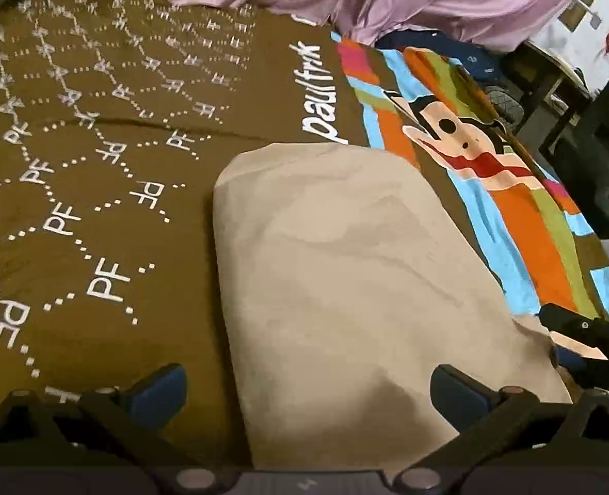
[request] how far away is the cartoon monkey located at (454, 133) from the camera in this shot
Answer in a sentence.
[reply] Judging by eye, the cartoon monkey located at (454, 133) is 71.0cm from the camera.
[request] how far away is the beige garment located at (346, 288) from the camera in this shot
Answer in a sentence.
[reply] Judging by eye, the beige garment located at (346, 288) is 22.1cm from the camera.
[request] how far away is pixel (359, 28) from the camera in this shot
Answer in a sentence.
[reply] Judging by eye, pixel (359, 28) is 107.9cm from the camera.
[request] how far away is the brown bedspread located at (46, 165) from the camera in this shot
Answer in a sentence.
[reply] Judging by eye, the brown bedspread located at (46, 165) is 27.3cm from the camera.
[request] how far away is pixel (148, 152) from the camera in this shot
Answer in a sentence.
[reply] Judging by eye, pixel (148, 152) is 33.5cm from the camera.
